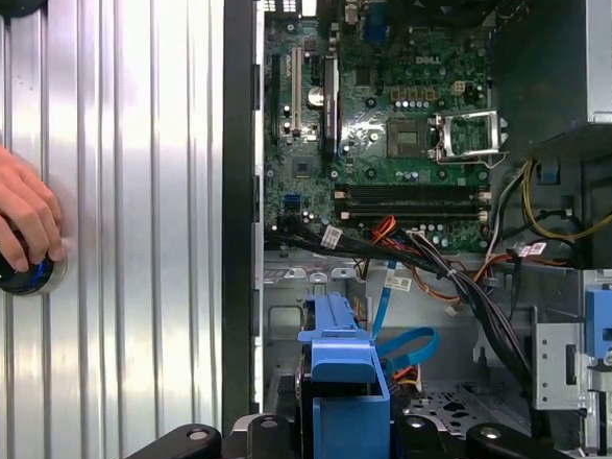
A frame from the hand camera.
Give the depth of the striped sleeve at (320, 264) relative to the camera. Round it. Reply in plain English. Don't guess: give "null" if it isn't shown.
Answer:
null
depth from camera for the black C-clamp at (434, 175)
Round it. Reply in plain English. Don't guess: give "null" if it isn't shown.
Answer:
null
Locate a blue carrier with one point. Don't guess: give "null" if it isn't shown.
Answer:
(343, 399)
